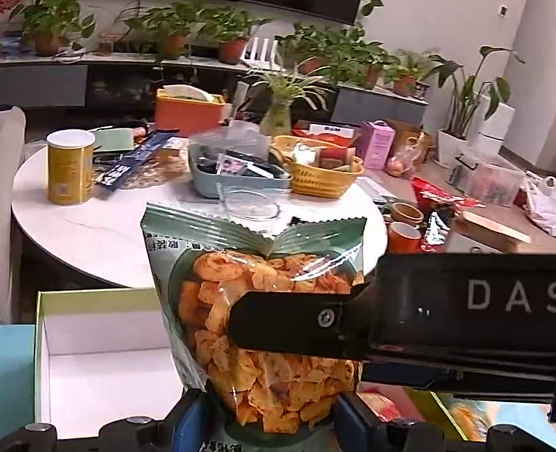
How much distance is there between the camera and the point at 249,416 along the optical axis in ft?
0.42

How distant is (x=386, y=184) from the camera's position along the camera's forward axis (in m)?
2.45

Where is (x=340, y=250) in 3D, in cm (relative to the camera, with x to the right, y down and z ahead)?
(2.3, 0.9, 16.7)

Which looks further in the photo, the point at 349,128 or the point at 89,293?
the point at 349,128

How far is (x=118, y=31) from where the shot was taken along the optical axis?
6.793 ft

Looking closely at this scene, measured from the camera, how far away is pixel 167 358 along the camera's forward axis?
37.6 centimetres

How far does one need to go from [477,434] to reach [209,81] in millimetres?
2189

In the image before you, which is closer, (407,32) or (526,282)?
(526,282)

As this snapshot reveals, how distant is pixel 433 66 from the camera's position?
283.2 cm

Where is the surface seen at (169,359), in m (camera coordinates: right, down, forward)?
(-0.093, 0.112, 0.377)

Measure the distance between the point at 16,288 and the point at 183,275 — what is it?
0.68 meters

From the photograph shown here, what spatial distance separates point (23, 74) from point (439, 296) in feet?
7.28

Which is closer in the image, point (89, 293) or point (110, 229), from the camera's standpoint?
point (89, 293)

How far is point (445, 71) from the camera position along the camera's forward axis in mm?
2763

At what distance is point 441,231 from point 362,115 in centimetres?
178.2

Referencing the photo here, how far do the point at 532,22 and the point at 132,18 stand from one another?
3.18 meters

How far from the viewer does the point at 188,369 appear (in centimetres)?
14.2

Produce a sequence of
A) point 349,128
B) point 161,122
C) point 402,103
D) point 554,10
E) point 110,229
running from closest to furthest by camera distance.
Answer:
point 110,229 < point 161,122 < point 349,128 < point 402,103 < point 554,10

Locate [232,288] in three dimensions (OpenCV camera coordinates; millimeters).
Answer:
(-14, 19, 139)

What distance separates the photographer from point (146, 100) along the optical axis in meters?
2.14

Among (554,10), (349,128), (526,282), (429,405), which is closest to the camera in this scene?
(526,282)

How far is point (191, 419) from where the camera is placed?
0.366ft

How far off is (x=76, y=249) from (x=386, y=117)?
238.9 cm
